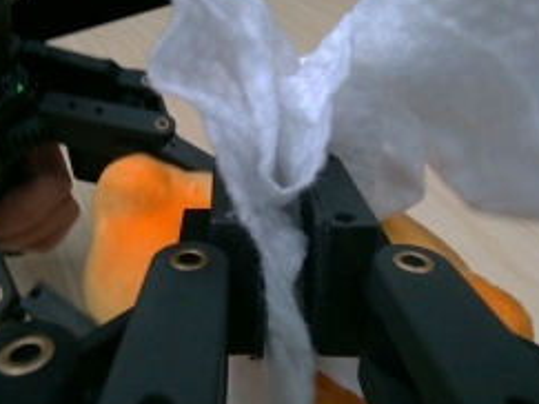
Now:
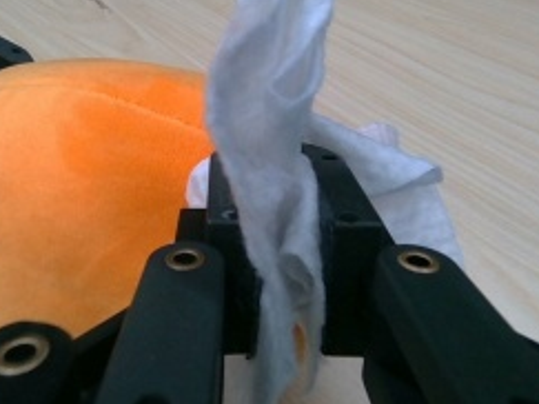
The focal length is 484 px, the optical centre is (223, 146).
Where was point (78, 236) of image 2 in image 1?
hidden
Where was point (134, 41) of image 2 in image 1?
hidden
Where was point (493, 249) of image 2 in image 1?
out of view
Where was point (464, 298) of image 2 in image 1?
on the gripper
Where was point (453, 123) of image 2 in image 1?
out of view
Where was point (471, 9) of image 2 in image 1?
out of view
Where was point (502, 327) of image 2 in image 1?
on the gripper
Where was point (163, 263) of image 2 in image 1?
on the gripper
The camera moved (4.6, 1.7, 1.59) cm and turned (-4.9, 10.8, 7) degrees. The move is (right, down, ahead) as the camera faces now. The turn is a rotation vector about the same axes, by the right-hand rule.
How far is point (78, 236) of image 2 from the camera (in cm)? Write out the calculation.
Match in image 1: hidden, so can't triangulate
Estimated depth ≈ 10.7 cm
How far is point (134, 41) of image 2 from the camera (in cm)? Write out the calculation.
Match in image 1: hidden, so can't triangulate
Estimated depth ≈ 35.1 cm
